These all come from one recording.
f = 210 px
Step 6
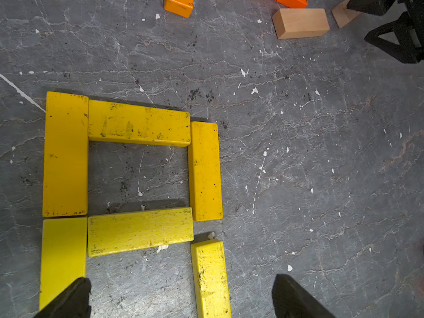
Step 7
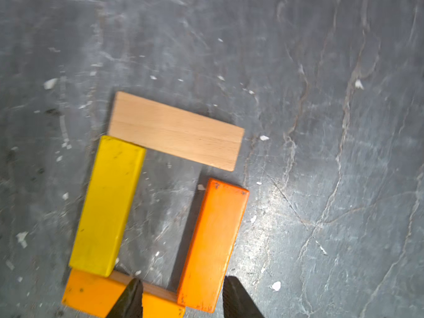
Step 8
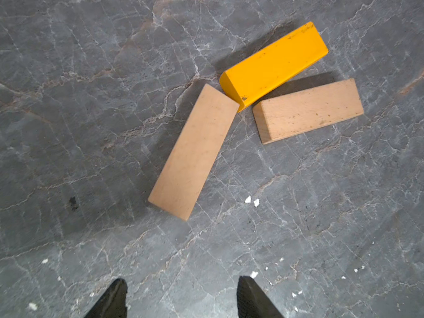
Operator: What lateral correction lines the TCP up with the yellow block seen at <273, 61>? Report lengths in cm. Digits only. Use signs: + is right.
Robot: 7.0
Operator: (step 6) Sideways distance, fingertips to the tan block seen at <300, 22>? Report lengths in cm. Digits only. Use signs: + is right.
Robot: 15.7
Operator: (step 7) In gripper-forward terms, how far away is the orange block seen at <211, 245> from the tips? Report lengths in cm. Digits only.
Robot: 4.8
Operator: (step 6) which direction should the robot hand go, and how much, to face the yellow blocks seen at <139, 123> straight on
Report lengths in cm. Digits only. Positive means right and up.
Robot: -3.8, 4.4
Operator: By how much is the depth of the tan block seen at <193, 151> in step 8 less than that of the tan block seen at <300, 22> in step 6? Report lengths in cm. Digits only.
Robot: 13.0
